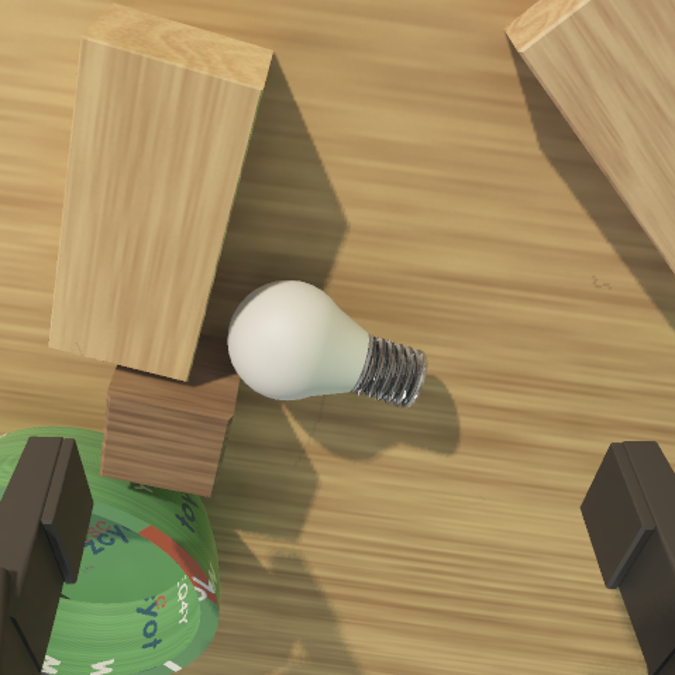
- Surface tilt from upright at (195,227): 90°
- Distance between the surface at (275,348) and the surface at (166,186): 1.5 in
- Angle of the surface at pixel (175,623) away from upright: 11°
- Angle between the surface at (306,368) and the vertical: 67°
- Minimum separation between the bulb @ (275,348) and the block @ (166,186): 0.2 in
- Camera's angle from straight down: 37°
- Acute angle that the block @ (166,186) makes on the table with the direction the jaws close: 75°
